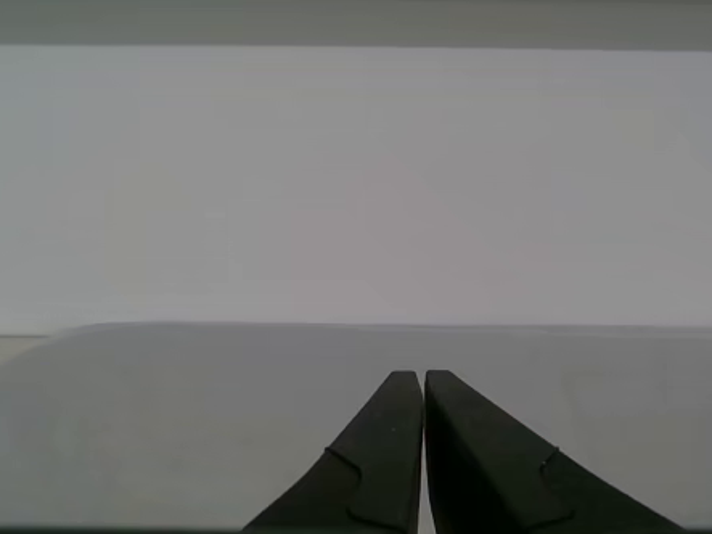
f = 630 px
Seen from the camera, point [548, 177] lies at a depth of 48.6 centimeters.
From the viewpoint of this photo, point [711, 449] is 44.3 centimeters away.
Looking through the camera, point [193, 320] is about 55.3 centimeters away.
The distance between the lens and point [462, 444] is 7.6 centimeters.
Measured from the camera, point [200, 467] is 42.6 centimeters away.
The camera sees point [81, 121] at a depth of 46.2 centimeters.
